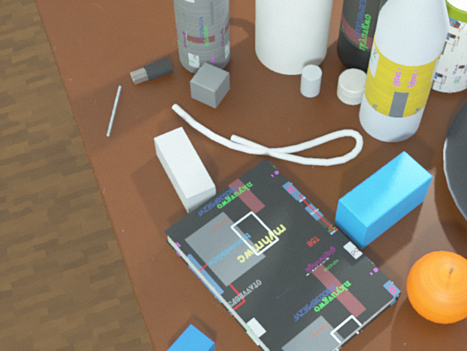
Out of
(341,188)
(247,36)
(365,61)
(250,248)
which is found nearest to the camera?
(250,248)

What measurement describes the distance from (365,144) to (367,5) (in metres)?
0.13

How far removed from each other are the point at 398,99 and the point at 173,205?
9.00 inches

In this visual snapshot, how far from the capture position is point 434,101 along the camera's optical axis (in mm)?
809

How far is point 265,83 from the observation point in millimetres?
824

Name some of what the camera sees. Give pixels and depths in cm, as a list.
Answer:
- block [184,169]: 73.6 cm

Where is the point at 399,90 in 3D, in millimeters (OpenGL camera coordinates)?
(149, 76, -715)

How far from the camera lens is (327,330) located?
661 mm

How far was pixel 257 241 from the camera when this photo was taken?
0.70 metres

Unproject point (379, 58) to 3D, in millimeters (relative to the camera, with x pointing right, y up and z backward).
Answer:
(128, 102, -701)

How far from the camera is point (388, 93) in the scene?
72.4cm

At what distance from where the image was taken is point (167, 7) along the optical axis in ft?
2.90

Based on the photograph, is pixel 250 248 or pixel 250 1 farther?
pixel 250 1

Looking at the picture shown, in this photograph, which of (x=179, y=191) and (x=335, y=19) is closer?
(x=179, y=191)

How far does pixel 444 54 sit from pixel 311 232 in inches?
8.65

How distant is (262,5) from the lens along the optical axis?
0.77 m

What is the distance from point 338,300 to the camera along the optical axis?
2.214ft

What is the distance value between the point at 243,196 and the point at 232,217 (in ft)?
0.08
